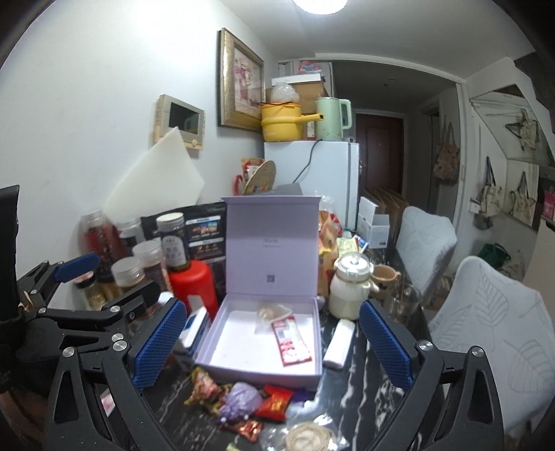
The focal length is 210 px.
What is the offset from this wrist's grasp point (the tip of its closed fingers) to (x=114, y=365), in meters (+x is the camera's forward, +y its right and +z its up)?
(-0.077, -0.060, -0.011)

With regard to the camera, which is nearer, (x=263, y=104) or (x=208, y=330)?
(x=208, y=330)

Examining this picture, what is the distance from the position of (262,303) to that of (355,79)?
2379mm

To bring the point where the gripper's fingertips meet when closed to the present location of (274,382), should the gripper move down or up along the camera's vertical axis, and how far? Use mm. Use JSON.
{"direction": "down", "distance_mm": 216}

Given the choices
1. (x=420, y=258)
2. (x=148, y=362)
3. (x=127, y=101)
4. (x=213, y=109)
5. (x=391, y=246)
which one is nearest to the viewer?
(x=148, y=362)

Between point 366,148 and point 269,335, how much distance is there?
3802mm

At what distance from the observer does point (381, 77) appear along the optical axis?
1481 millimetres

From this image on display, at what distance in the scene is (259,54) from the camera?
1.001 meters

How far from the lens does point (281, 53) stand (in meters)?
1.248

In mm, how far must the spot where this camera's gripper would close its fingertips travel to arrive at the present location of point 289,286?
379

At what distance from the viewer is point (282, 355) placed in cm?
38.7

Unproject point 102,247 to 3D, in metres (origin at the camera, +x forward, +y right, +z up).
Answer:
(0.349, -0.365, -0.022)

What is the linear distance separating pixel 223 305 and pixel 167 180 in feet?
1.273

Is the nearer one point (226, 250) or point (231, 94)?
point (226, 250)

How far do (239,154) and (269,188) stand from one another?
0.916 feet

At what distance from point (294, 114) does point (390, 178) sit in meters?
3.165

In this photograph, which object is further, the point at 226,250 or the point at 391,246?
the point at 391,246

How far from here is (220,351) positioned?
1.316 feet

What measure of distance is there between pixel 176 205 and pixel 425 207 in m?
3.273

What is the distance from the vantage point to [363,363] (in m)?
0.354

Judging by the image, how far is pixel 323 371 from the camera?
13.81 inches

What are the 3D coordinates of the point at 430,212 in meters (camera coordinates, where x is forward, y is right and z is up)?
(2.443, 2.248, 0.344)

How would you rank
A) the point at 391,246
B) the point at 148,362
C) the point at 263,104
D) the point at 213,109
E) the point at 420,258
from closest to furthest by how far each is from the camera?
the point at 148,362 → the point at 420,258 → the point at 213,109 → the point at 391,246 → the point at 263,104

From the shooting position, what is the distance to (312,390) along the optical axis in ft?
1.013

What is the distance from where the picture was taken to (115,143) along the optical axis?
38.1 cm

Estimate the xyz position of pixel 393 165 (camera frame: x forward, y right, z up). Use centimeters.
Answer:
(325.8, 216.0, 128.7)

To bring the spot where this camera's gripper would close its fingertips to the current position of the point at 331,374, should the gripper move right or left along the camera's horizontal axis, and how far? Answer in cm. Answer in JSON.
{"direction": "right", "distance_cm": 11.2}
